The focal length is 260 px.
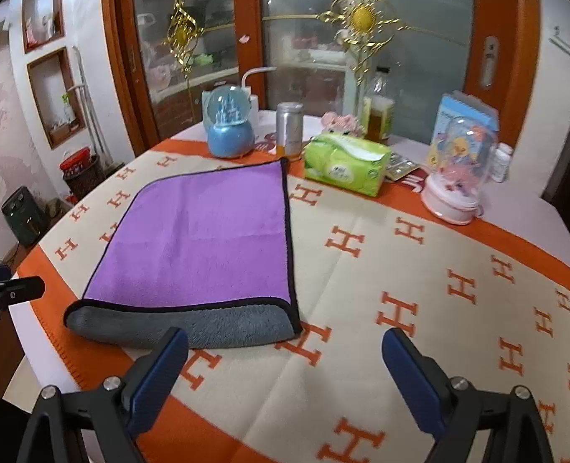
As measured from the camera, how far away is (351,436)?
164 millimetres

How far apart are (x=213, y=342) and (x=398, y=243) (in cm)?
26.9

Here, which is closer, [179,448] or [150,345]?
[179,448]

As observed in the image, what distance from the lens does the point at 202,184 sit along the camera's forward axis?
0.440 metres

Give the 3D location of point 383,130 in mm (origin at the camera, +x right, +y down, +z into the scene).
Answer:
(229, -242, 535)

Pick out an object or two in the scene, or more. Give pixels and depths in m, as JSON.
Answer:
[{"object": "blue box", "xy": [466, 111], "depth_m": 0.371}, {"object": "green tissue pack", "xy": [347, 166], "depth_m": 0.390}, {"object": "can", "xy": [289, 129], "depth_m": 0.461}, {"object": "pink domed toy", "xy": [458, 179], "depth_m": 0.352}, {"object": "blue snow globe", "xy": [230, 129], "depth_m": 0.478}, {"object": "bottle", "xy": [378, 108], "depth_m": 0.506}]

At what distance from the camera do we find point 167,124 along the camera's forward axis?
3.823 feet

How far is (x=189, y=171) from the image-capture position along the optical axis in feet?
1.614

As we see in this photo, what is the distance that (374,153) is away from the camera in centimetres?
38.9

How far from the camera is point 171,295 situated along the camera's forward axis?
271mm

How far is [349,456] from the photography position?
14.9cm

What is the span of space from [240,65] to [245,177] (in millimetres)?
543

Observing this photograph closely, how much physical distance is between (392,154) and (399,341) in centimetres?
52.3

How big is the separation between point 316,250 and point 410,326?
0.150 m

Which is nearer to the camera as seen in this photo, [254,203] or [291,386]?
[291,386]

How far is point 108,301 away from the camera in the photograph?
262 mm

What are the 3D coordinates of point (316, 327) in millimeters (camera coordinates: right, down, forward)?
(33, 98, 247)
